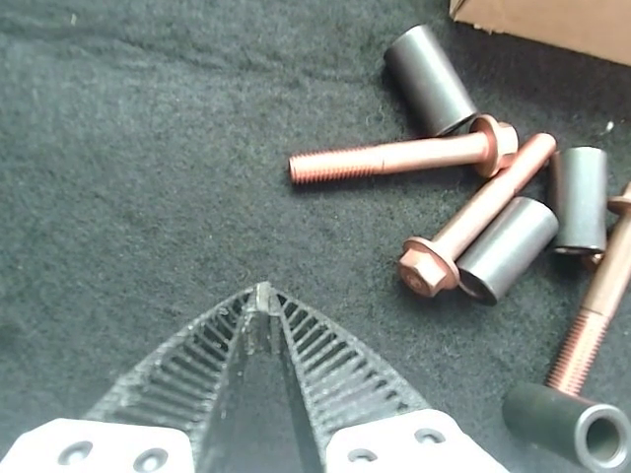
Could you estimate how far the sleeve at 429,67 is from the camera (inches)?
Answer: 5.8
which one closer to camera, the spot at pixel 509,73 or the bolt at 394,159?
Answer: bolt at 394,159
Depth to the spot at pixel 158,16, please. (Unit: inches)
Answer: 5.9
how far is the sleeve at 429,67 from the bolt at 394,159 in real life
(Unit: inches)
Answer: 1.3
Guess how far the spot at pixel 514,43 is from the lens. (Unit: inches)
Answer: 6.8
Which is nearer in depth, the spot at pixel 98,107 or the spot at pixel 73,454?
Answer: spot at pixel 73,454
